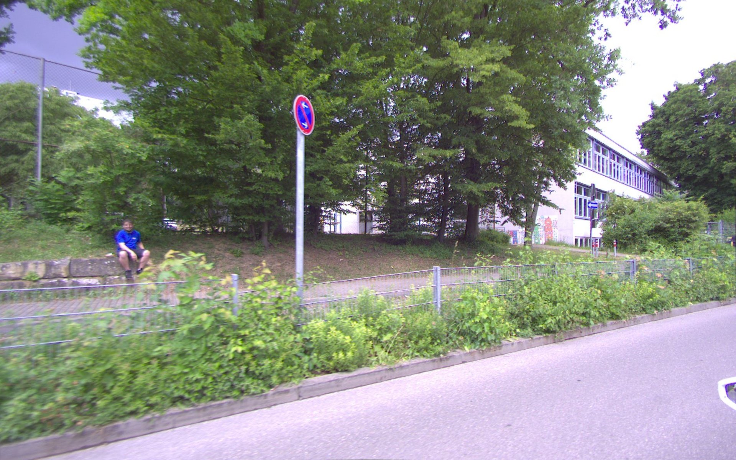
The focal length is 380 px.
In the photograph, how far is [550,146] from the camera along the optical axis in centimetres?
1353

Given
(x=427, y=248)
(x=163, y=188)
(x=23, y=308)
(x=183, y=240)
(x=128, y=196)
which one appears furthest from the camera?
(x=427, y=248)

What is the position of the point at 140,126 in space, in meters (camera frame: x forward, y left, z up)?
(8.27, 5.04, 2.23)

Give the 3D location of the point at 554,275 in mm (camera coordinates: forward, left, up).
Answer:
(5588, -2724, -606)

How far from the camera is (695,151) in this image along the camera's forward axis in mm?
42615

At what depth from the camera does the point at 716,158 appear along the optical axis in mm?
40382

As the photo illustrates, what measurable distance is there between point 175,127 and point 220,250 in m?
3.29

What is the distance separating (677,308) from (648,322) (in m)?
1.55

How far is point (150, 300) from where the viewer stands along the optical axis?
744 centimetres

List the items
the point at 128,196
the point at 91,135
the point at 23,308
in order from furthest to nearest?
the point at 128,196
the point at 91,135
the point at 23,308

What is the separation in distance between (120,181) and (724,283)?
1385 centimetres

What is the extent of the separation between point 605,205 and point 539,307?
2704 centimetres

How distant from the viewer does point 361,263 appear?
12.2 meters

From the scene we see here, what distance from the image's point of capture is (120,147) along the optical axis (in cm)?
842

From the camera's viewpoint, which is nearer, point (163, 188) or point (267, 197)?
point (163, 188)

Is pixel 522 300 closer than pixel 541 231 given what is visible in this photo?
Yes

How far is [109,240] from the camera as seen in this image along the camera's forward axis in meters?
9.20

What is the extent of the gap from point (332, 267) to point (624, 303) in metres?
7.38

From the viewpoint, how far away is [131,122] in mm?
9010

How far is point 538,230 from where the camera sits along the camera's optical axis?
2929 cm

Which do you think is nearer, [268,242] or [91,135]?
[91,135]

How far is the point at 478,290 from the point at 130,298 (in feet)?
21.9

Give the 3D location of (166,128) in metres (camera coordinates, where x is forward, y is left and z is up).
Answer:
(9.01, 4.87, 2.40)
